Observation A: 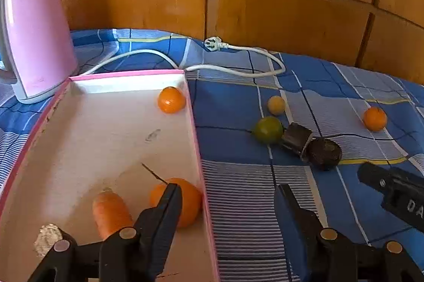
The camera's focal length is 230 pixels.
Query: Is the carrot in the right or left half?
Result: left
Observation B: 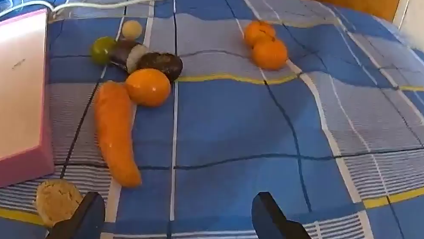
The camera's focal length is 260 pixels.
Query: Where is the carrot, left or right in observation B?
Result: left
